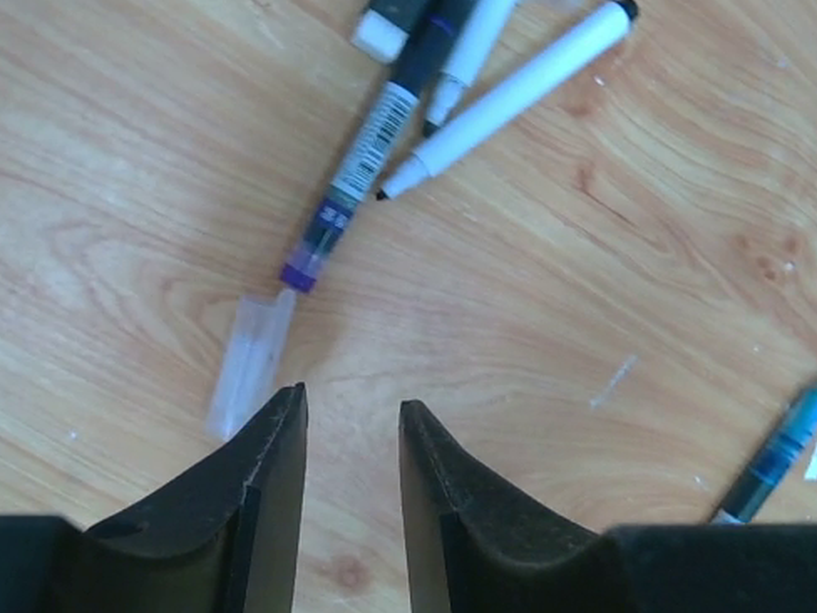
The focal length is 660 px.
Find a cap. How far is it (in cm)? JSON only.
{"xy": [263, 320], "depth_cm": 18.2}
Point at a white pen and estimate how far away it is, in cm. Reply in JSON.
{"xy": [608, 24], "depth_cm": 17.1}
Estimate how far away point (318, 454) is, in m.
0.20
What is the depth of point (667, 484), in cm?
22.4
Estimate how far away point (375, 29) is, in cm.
15.9
